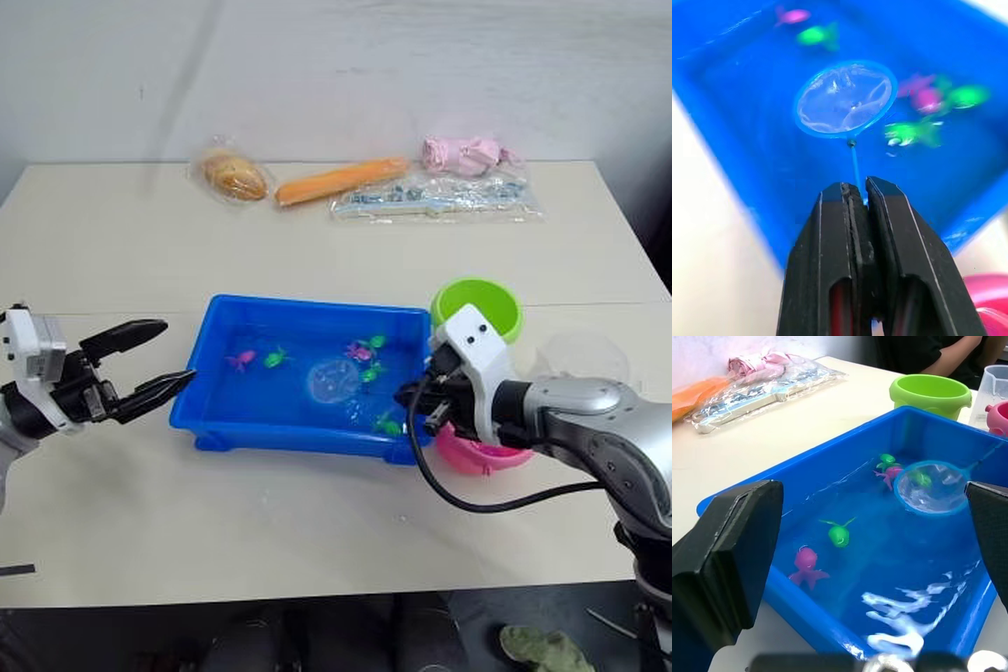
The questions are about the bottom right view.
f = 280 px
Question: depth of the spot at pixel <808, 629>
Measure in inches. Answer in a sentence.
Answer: Along the camera's viewing axis, the spot at pixel <808, 629> is 5 inches out.

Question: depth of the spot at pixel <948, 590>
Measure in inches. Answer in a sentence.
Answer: Along the camera's viewing axis, the spot at pixel <948, 590> is 8 inches out.

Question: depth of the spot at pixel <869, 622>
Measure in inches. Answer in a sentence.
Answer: Along the camera's viewing axis, the spot at pixel <869, 622> is 7 inches out.

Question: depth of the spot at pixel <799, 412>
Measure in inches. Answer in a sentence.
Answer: Along the camera's viewing axis, the spot at pixel <799, 412> is 20 inches out.

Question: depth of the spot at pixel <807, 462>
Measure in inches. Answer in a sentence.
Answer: Along the camera's viewing axis, the spot at pixel <807, 462> is 10 inches out.

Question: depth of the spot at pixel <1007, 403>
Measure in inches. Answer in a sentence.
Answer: Along the camera's viewing axis, the spot at pixel <1007, 403> is 11 inches out.

